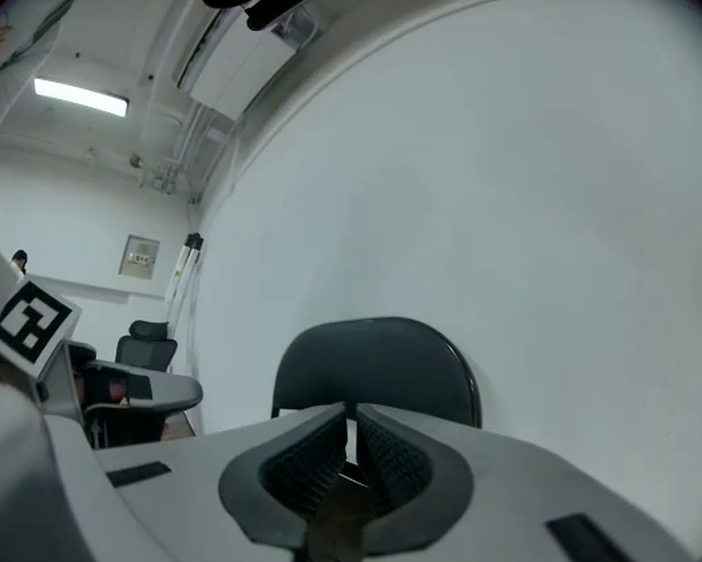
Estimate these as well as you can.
(1) How far is the spot at (401, 250) from me, looking through this camera (inches)?
Solution: From where the picture was taken, the spot at (401, 250) is about 14.8 inches away.
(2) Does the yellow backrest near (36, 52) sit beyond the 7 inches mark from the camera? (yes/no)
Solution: The camera can't see the yellow backrest from here.
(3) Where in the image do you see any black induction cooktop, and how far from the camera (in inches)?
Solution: The camera can't see the black induction cooktop from here.
(4) Kindly provide the distance between the backrest near (380, 361) and the spot at (282, 388). I need it in inches.
Solution: The actual distance between the backrest near (380, 361) and the spot at (282, 388) is close to 11.4 inches.
